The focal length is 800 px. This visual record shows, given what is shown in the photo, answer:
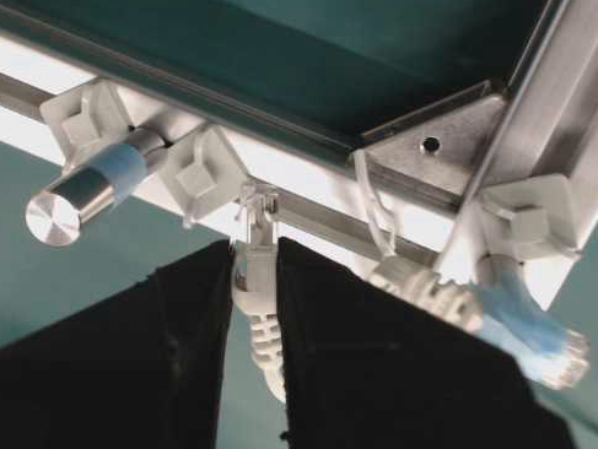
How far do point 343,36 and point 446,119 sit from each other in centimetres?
4.1

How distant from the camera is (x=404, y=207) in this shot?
0.680ft

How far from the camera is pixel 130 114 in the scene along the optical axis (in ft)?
0.688

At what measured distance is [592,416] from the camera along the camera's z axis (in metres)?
0.240

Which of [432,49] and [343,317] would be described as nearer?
[343,317]

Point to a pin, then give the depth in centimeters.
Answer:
(92, 189), 16.9 centimeters

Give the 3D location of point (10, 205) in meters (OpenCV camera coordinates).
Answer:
(-0.098, -0.007, 0.267)

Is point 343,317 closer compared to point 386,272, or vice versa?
point 343,317

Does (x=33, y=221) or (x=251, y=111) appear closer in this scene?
(x=33, y=221)

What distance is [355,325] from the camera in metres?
0.096

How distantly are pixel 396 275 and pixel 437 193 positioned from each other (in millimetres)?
36

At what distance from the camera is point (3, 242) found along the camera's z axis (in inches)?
10.76

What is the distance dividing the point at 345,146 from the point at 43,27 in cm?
9.3

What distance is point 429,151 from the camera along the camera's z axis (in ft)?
0.674

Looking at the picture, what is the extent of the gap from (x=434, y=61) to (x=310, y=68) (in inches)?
1.36

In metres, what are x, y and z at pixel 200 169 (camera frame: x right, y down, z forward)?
(-0.025, -0.014, 0.206)

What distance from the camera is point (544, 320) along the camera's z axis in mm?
174

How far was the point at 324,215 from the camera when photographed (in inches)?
8.61
